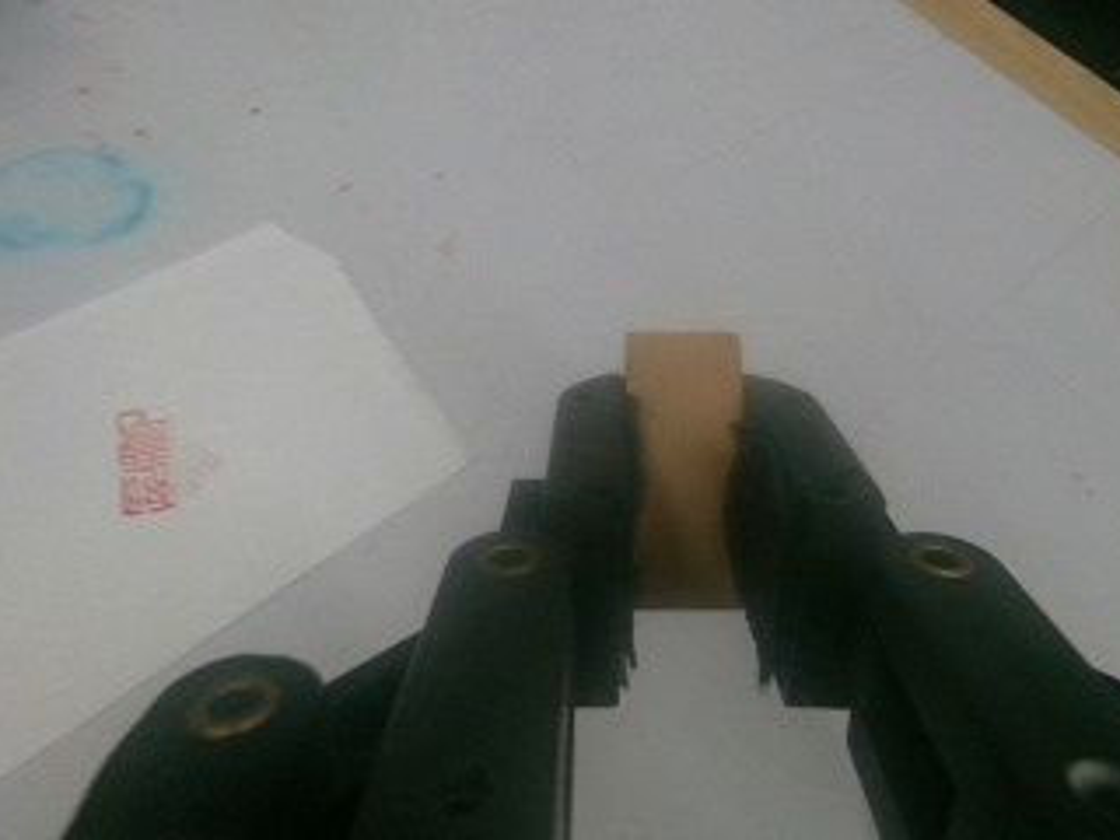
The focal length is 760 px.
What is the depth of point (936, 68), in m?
0.375
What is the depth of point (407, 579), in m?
0.199
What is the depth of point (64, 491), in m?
0.194
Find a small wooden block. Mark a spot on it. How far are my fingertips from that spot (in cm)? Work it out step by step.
Where the fingertips would meet: at (678, 464), depth ≈ 11.2 cm
Small wooden block: at (684, 460), depth ≈ 9.9 cm
Ahead = object depth - fingertip depth = 9.9 - 11.2 = -1.3 cm
Right of the fingertips ≈ 0.0 cm
Down from the fingertips ≈ -0.1 cm
Distance = √(ahead² + right² + down²) = √((-1.3)² + 0.0² + (-0.1)²) = 1.3 cm
